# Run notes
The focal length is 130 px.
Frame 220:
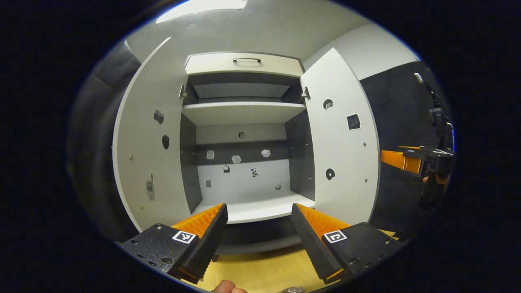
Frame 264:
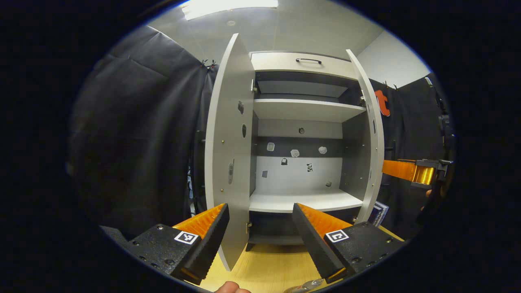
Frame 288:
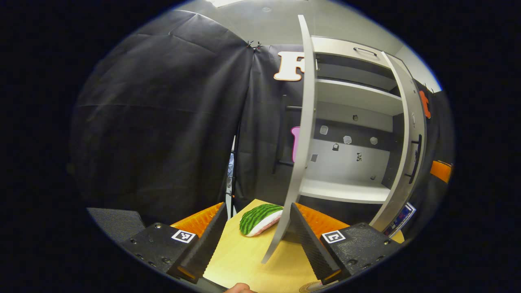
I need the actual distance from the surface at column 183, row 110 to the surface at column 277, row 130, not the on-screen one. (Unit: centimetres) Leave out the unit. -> 53.8
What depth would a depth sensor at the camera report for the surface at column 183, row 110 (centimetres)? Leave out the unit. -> 44.3
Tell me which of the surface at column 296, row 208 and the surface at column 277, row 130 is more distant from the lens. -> surface at column 277, row 130
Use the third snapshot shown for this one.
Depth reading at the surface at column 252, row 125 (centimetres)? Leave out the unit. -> 80.1
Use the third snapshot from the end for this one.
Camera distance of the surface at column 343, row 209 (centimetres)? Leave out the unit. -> 26.7
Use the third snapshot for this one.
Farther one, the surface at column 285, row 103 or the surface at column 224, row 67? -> surface at column 285, row 103
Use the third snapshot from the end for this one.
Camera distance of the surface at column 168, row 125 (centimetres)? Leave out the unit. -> 26.7
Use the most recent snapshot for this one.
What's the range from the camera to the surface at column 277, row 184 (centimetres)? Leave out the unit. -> 79.7
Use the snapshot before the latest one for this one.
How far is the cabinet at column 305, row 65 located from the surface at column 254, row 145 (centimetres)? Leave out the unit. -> 46.1
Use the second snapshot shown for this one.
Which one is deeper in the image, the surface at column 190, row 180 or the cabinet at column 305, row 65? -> surface at column 190, row 180
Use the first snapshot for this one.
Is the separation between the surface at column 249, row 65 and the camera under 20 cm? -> no
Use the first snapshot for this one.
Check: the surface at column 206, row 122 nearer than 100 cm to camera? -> yes
